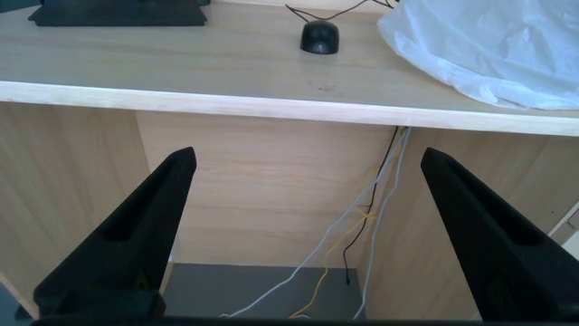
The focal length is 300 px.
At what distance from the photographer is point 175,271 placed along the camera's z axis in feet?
3.745

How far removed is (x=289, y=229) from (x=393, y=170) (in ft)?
1.383

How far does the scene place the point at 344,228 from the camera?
104.4cm

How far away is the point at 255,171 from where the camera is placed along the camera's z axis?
0.902 m

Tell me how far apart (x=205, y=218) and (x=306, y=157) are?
0.425 m

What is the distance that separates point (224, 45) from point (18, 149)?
1.156 feet

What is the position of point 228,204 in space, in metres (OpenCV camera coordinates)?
(-0.188, 0.114, 0.985)

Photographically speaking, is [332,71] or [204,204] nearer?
[332,71]

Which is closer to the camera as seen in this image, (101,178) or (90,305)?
(90,305)

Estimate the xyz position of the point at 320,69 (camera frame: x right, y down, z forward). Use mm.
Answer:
(40, -113, 331)

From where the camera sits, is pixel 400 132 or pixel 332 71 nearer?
pixel 332 71

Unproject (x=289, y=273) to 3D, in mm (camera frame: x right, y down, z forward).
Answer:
(15, 403, 1148)

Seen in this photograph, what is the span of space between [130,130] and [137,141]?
44 mm

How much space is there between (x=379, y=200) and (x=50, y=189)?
32.78 inches

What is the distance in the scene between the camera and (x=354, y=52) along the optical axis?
391 millimetres

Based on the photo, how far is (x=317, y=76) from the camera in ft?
1.018

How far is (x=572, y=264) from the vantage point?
0.074 metres

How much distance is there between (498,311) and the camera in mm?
83

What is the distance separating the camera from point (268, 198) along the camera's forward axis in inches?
38.27

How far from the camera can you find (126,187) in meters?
0.759

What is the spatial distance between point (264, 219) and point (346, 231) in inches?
11.49

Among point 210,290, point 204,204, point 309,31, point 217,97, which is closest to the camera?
point 217,97

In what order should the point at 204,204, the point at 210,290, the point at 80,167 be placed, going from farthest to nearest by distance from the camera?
1. the point at 210,290
2. the point at 204,204
3. the point at 80,167
